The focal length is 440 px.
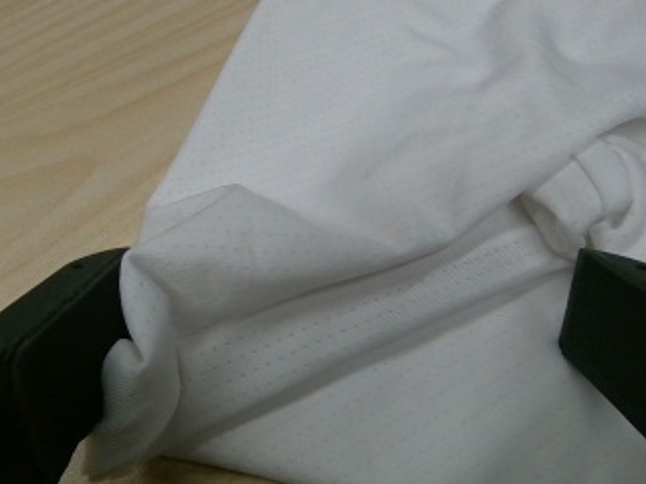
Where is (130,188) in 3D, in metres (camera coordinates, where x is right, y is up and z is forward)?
(-0.054, 0.015, 0.119)

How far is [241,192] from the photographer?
0.329ft

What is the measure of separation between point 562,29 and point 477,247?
0.098 m

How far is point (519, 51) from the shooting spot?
0.139 metres

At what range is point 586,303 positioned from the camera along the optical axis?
0.083 meters

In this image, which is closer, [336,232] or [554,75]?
[336,232]

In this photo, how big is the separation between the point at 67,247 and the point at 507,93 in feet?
0.419

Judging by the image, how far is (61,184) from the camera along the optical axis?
0.393 feet

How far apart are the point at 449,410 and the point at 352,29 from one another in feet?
0.384

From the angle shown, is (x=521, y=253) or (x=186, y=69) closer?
(x=521, y=253)

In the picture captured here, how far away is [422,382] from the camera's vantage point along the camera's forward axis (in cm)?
8.9

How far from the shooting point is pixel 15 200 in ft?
0.385

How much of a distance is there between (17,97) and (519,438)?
166 millimetres

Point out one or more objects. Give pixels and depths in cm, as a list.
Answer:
- white cloth [388, 122]: 11.8 cm

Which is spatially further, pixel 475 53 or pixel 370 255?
pixel 475 53

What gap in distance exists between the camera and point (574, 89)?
0.126 meters

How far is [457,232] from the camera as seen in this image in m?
0.098

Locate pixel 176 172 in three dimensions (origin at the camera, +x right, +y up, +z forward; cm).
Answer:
(-3.5, 1.7, 10.4)
